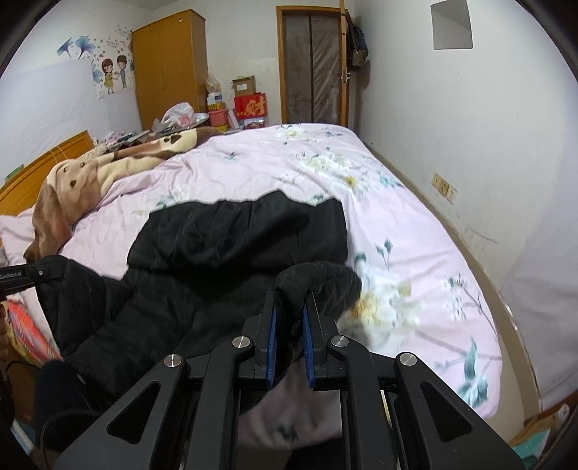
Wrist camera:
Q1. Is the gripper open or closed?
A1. The gripper looks nearly closed, with its jaws pinching dark fabric and only a small gap between them.

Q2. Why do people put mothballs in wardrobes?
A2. They keep moths from laying eggs and damaging the clothes.

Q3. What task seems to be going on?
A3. Someone seems to be handling or folding a pair of black trousers on a bed.

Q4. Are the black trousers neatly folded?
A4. No, they are spread out loosely on the bed.

Q5. Depth comparison between the pink floral bed cover at pixel (397, 217) and the surface at (256, 327): which is farther? Use a full sentence.
A5. Of the two, the pink floral bed cover at pixel (397, 217) and the surface at (256, 327), the farther is the pink floral bed cover at pixel (397, 217).

Q6. Between the surface at (420, 268) and the surface at (478, 204), how much farther out is the latter in cm? Use a full sentence.
A6. Taking the surface at (420, 268) as the reference, the surface at (478, 204) is farther away by 44.3 cm.

